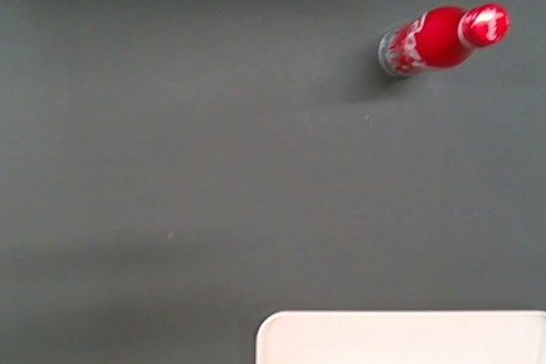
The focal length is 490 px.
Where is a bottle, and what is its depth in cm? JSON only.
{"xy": [440, 38], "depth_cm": 39.1}
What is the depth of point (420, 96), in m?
0.530
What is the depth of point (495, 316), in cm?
59.1
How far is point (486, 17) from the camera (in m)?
0.347
